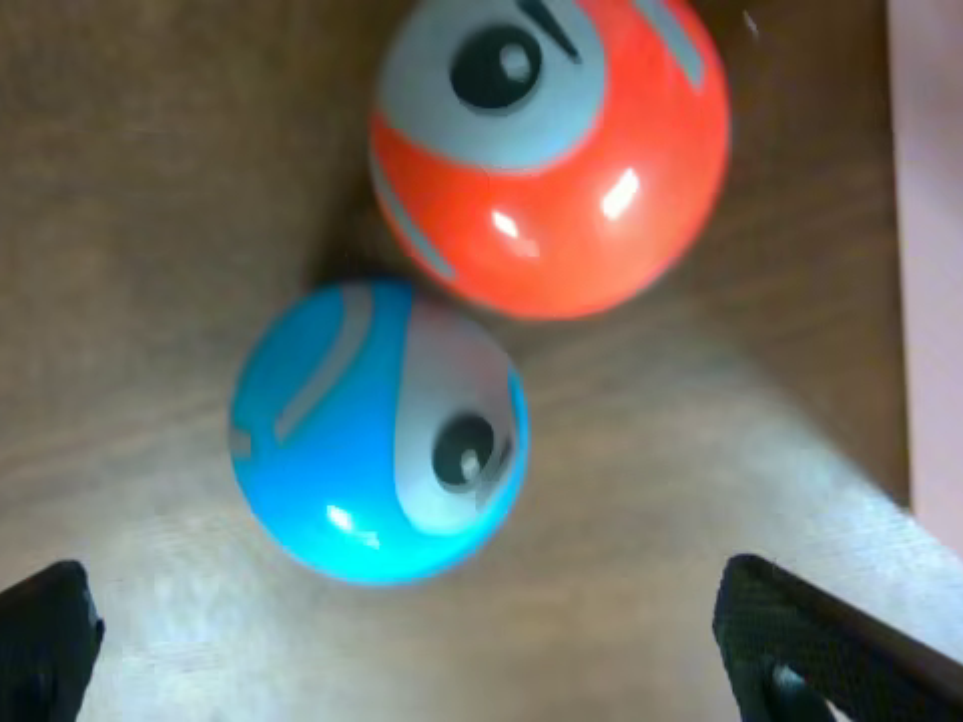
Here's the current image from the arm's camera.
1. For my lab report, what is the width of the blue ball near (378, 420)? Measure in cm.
5.5 cm
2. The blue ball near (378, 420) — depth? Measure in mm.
107 mm
